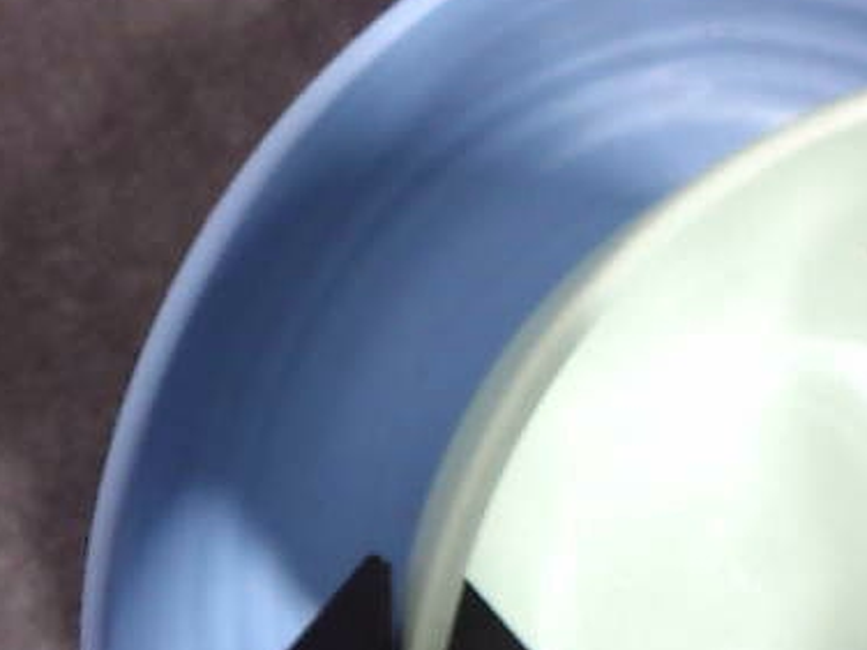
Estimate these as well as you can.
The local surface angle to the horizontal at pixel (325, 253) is 26 deg.
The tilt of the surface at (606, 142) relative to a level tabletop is 7 deg.
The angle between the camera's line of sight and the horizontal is 73 deg.
